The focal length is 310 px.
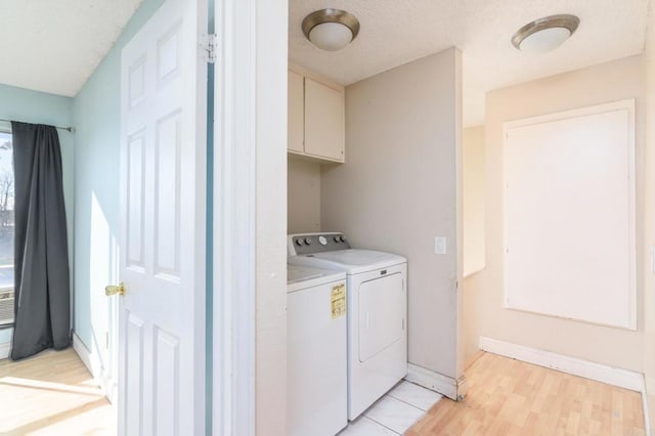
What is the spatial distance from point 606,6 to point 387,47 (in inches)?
46.2

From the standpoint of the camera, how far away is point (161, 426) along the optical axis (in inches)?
46.0

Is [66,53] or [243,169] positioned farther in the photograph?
[66,53]

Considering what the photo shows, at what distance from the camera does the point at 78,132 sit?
2.80 metres

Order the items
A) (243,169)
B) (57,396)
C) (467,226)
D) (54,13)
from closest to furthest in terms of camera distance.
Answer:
(243,169)
(54,13)
(57,396)
(467,226)

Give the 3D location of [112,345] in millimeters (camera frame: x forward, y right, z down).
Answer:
(2016, -1405, 831)

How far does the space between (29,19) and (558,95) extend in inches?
143

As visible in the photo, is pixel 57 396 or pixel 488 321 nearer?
pixel 57 396

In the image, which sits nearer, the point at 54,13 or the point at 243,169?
the point at 243,169

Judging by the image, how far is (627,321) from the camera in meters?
2.19

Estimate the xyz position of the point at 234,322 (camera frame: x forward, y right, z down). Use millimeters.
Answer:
(936, -280, 318)

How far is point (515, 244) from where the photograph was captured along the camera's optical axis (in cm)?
267

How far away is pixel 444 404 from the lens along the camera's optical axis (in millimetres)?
2006

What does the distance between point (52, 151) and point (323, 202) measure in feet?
8.26

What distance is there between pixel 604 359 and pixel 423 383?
1358 mm

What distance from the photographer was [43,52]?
2143mm

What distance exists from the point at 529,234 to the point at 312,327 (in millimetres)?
2081

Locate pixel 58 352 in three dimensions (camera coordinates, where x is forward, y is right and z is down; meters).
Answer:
(2.75, -2.39, 1.20)

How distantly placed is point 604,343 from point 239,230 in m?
2.81

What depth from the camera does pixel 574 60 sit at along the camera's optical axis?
2236mm

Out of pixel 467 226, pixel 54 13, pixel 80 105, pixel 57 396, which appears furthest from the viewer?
pixel 467 226

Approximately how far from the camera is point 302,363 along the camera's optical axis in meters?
1.53

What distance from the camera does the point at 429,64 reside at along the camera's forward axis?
2.20 meters
